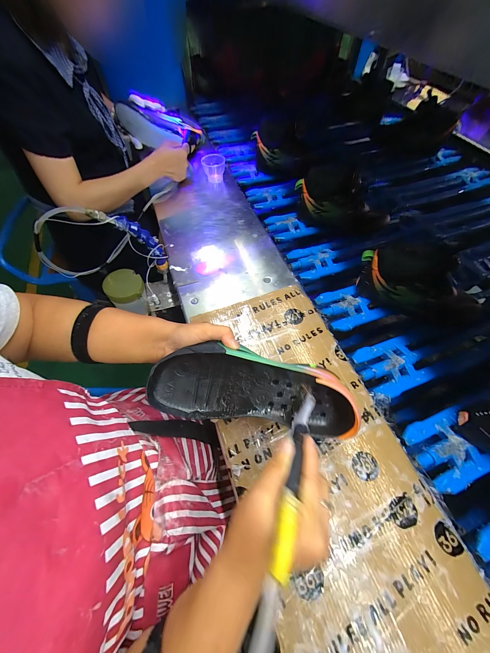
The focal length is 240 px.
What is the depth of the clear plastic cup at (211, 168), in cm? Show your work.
Edge pixels: (214, 153), (213, 183)
Physical size ≈ 8.4 cm
Size in pixels = sqrt((214 - 213)^2 + (183 - 153)^2) = 30 px
Depth = focal length * physical size / size in pixels = 240 * 8.4 / 30 = 67.2 cm
